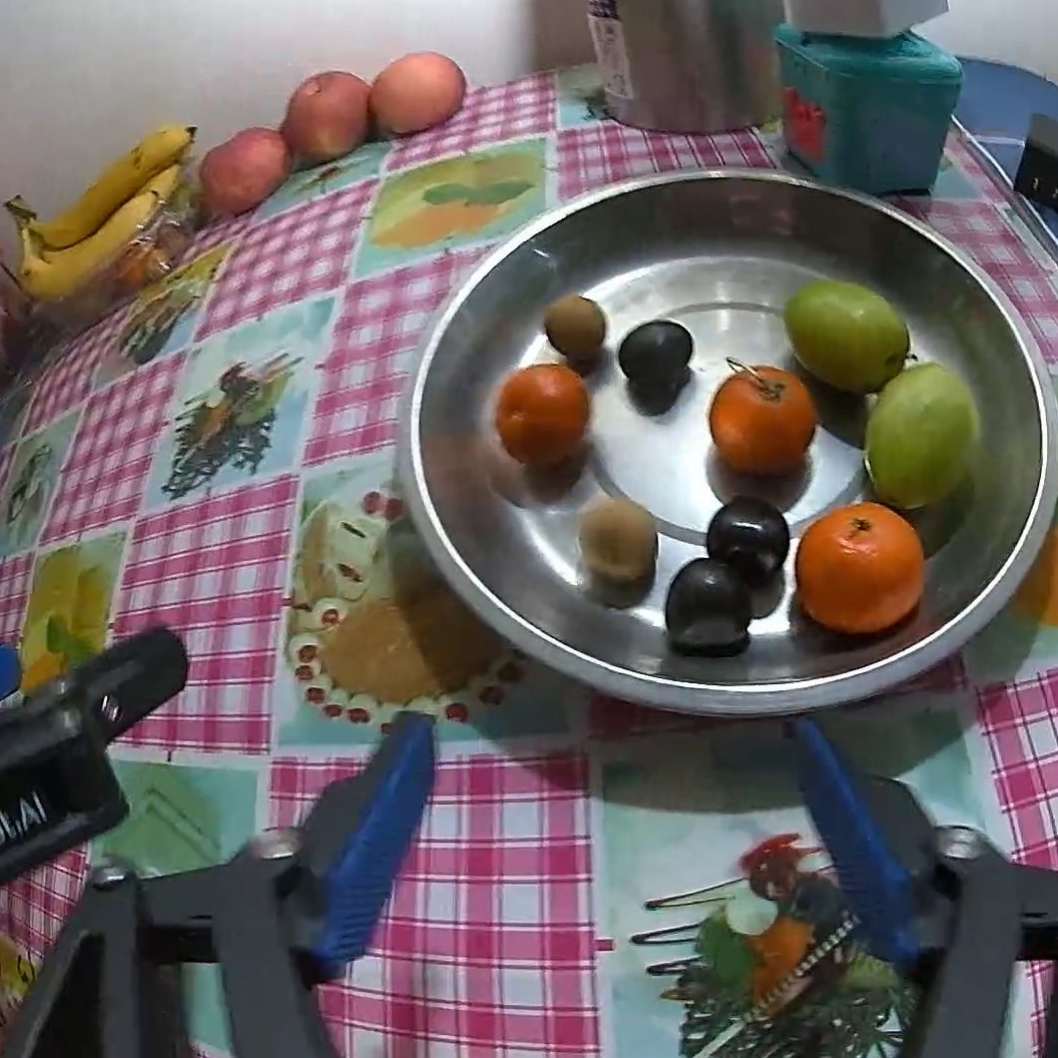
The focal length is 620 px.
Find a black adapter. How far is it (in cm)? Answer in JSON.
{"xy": [1056, 150], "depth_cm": 21.8}
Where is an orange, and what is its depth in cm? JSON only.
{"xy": [862, 562], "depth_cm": 15.7}
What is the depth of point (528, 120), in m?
0.347
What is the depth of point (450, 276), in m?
0.283
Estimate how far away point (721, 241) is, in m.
0.249
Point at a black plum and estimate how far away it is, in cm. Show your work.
Pixel: (750, 539)
Opposite edges: (731, 567), (770, 506)
Size in the image = √((770 - 731)² + (567 - 506)²) = 72 px
Physical size ≈ 2.3 cm
Depth = focal length · physical size / size in the image = 620 · 2.3 / 72 = 19.8 cm
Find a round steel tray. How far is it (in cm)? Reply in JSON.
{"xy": [705, 249], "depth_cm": 25.2}
